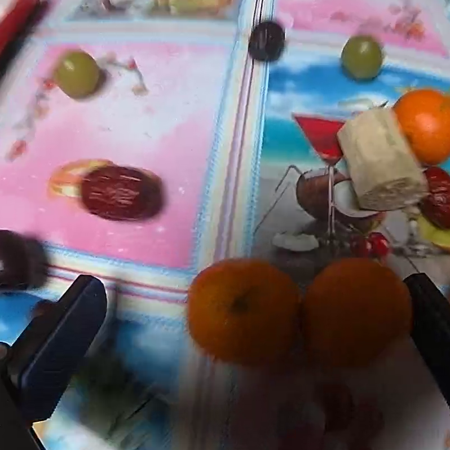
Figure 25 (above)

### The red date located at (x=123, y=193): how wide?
2.1 cm

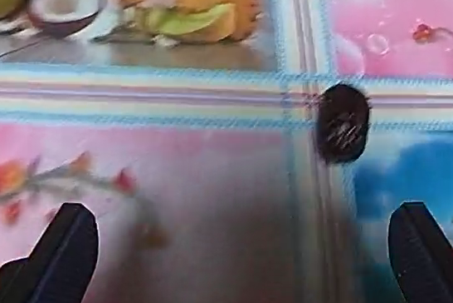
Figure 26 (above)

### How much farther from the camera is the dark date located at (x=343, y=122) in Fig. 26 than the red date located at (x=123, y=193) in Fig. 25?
4.5 cm

